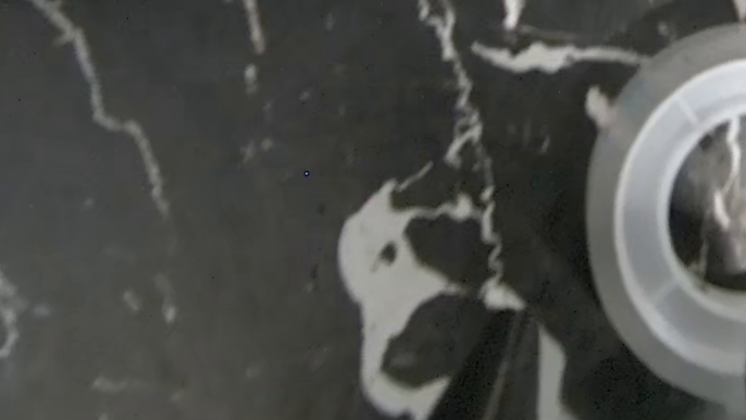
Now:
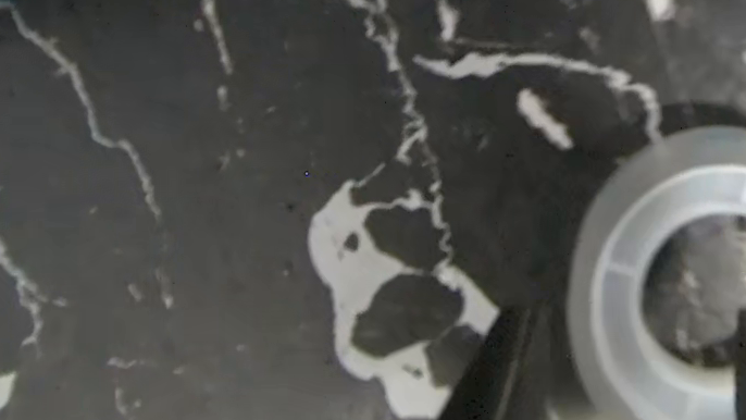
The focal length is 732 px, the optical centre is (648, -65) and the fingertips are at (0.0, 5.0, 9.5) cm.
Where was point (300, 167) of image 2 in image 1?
[335, 163]
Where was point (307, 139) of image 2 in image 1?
[344, 132]
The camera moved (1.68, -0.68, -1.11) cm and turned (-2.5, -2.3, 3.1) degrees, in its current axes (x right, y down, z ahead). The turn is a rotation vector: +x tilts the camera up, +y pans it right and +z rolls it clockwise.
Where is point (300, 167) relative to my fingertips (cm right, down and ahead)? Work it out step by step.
In image 1: (335, 163)
Lens distortion: small
With the camera's turn undone = (335, 163) rotated by (2.5, 2.3, -3.1) degrees = (384, 140)
Shift in x = 384 - 300 = 84 px
Pixels from centre = 384 - 648 = -264 px
Depth = (focal length · move right - pixels from centre · move ahead) / shift = (732 · 1.68 - (-264) · (-1.11)) / 84 = (1229.76 - 293.04) / 84 = 936.72 / 84 = 11.2 cm
Right of the camera ≈ -5.3 cm
Down from the camera ≈ 3.3 cm
Offset = (right, down, depth) - fingertips = (-5.3, 3.3, 11.2) - (0.0, 5.0, 9.5) = (-5.3, -1.7, 1.7) cm
Would closing now pinch that exact spot? no
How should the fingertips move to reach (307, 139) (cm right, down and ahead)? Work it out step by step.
In image 1: (344, 132)
Lens distortion: small
With the camera's turn undone = (344, 132) rotated by (2.5, 2.3, -3.1) degrees = (391, 110)
Shift in x = 391 - 307 = 84 px
Pixels from centre = 391 - 648 = -257 px
Depth = (focal length · move right - pixels from centre · move ahead) / shift = (732 · 1.68 - (-257) · (-1.11)) / 84 = (1229.76 - 285.27) / 84 = 944.49 / 84 = 11.2 cm
Right of the camera ≈ -5.2 cm
Down from the camera ≈ 2.9 cm
Offset = (right, down, depth) - fingertips = (-5.2, 2.9, 11.2) - (0.0, 5.0, 9.5) = (-5.2, -2.1, 1.7) cm
Would closing now pinch that exact spot? no
